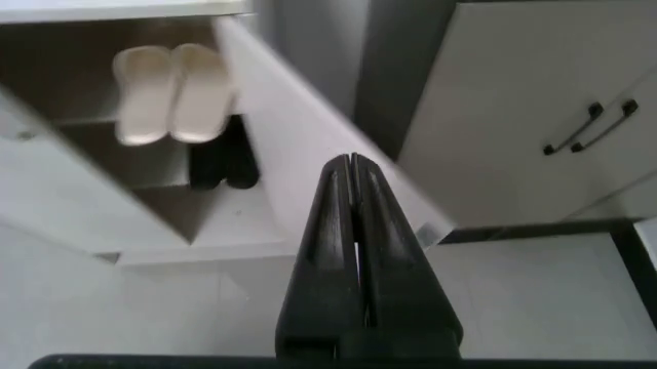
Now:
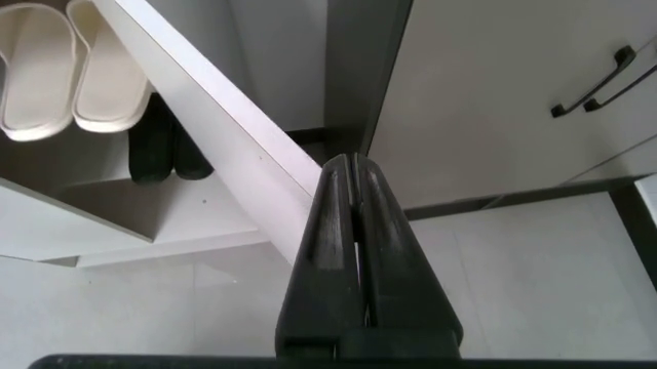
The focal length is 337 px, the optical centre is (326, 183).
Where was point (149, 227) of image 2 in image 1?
[190, 231]
